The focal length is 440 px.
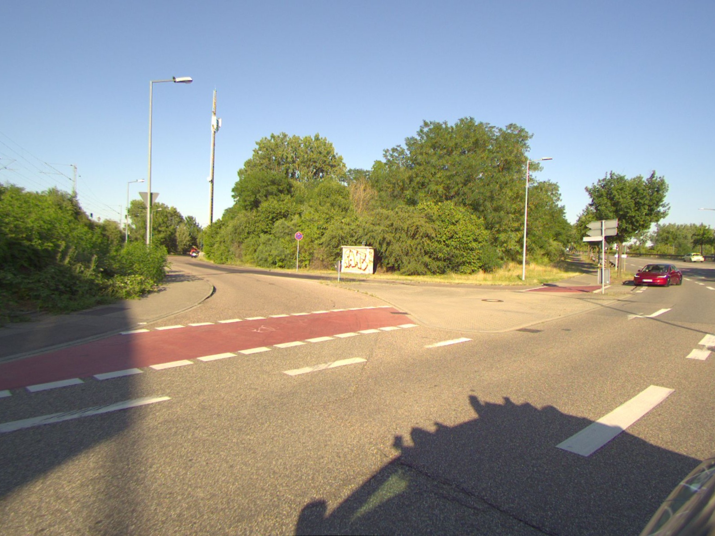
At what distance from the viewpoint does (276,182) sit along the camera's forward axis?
47.7 meters

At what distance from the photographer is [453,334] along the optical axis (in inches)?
355

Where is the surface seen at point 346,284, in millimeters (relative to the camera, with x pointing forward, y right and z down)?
(21516, -518, 766)

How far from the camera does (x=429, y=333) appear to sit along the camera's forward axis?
9.09 m

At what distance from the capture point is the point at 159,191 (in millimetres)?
19431

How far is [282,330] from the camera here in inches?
342

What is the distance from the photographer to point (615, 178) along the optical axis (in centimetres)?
3511

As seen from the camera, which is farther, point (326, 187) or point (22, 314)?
point (326, 187)

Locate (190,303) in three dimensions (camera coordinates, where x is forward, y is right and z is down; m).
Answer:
(12.16, -4.64, 0.94)

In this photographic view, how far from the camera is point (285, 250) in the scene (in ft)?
129

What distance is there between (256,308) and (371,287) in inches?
365

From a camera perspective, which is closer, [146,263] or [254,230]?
[146,263]

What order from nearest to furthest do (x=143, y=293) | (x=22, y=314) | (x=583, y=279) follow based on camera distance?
(x=22, y=314) → (x=143, y=293) → (x=583, y=279)

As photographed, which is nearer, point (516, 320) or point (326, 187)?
point (516, 320)

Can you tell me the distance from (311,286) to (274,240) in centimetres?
2270

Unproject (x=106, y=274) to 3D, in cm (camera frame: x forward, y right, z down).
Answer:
(1429, -830, 22)

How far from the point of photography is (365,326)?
9.55 meters

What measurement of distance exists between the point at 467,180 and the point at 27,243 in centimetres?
3498

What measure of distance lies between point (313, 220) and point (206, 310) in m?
30.1

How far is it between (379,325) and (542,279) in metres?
25.0

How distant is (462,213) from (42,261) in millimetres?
29240

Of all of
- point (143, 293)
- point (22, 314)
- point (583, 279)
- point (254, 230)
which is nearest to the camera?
point (22, 314)

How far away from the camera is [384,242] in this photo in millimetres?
33813
